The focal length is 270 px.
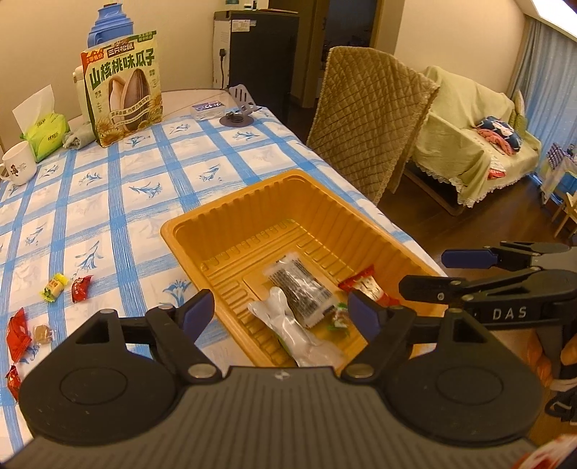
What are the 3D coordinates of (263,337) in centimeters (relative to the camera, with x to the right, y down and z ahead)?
(-1.9, 11.5, 26.7)

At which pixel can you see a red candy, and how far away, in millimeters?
(81, 288), 260 millimeters

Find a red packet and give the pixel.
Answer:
(366, 285)

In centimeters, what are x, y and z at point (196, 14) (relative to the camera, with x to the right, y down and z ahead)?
(-39.2, -98.5, 90.3)

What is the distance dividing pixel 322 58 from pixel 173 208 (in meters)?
3.035

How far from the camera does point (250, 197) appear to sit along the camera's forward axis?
0.338 m

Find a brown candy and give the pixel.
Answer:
[42,334]

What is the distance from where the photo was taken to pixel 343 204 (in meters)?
0.339

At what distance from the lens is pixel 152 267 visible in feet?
1.030

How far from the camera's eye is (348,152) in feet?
3.091

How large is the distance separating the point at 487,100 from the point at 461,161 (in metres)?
1.345

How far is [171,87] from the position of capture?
111.4cm

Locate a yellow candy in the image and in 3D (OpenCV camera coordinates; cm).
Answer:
(54, 287), at (-29.8, 7.7, 25.4)

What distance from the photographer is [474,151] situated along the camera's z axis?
4.384 ft

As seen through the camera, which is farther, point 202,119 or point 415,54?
point 415,54

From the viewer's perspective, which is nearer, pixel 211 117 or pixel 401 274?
pixel 401 274

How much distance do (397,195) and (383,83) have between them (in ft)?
3.889

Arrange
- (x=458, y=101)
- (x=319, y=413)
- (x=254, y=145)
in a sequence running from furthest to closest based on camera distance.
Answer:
(x=458, y=101), (x=254, y=145), (x=319, y=413)

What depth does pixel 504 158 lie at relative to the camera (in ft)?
5.610

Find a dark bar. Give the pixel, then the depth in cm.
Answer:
(299, 289), 28.6 cm

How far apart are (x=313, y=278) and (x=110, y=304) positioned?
0.246 meters

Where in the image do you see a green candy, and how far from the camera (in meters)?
(339, 319), 0.274 meters

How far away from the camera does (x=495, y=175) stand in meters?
1.457
